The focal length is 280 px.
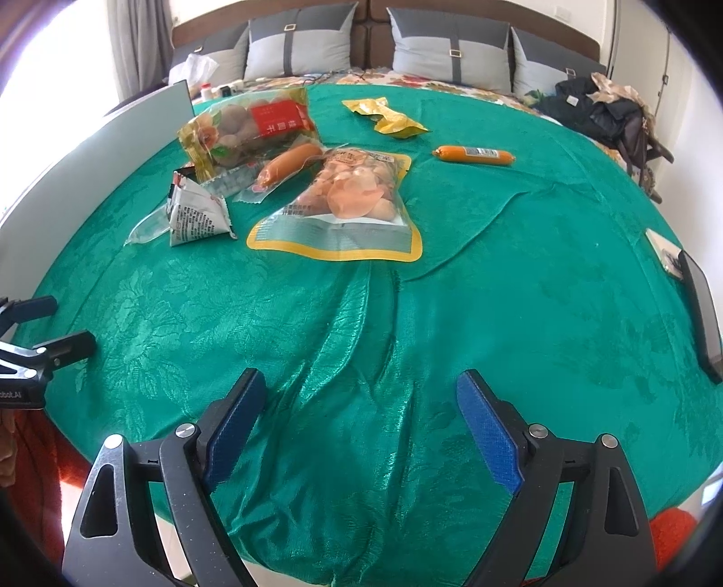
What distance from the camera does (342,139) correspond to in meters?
0.265

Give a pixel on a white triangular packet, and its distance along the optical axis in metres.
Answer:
(198, 214), 0.150 metres

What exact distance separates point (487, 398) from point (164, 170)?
0.396m

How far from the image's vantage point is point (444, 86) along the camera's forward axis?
82.8cm

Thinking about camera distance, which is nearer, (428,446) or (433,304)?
(428,446)

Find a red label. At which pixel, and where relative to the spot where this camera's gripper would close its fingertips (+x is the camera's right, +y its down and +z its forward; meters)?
(279, 118), offset (-0.070, -0.193, 0.069)

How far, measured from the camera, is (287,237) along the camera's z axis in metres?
0.141

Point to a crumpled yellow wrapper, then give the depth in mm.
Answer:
[384,115], 259 mm

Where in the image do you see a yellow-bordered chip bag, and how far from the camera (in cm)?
[348,203], 15.2 cm

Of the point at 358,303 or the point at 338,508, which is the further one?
the point at 358,303

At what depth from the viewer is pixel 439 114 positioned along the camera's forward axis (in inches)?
13.29

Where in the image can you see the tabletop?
(519, 316)

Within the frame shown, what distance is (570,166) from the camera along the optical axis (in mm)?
266

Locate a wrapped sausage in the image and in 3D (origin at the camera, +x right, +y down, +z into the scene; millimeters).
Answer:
(289, 164), at (-51, -100, 187)

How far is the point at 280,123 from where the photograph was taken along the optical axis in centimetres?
20.1

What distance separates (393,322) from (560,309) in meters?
0.103

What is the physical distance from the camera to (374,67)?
102.5cm

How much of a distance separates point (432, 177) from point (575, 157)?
312 millimetres

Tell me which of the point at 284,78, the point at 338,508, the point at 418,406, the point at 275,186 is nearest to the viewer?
the point at 338,508

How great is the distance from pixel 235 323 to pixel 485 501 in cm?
14.2

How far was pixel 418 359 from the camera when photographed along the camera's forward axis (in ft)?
0.397

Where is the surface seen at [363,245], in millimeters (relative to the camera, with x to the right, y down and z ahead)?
(2, -27, 141)

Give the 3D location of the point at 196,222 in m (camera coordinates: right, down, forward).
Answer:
(-0.105, -0.050, 0.155)
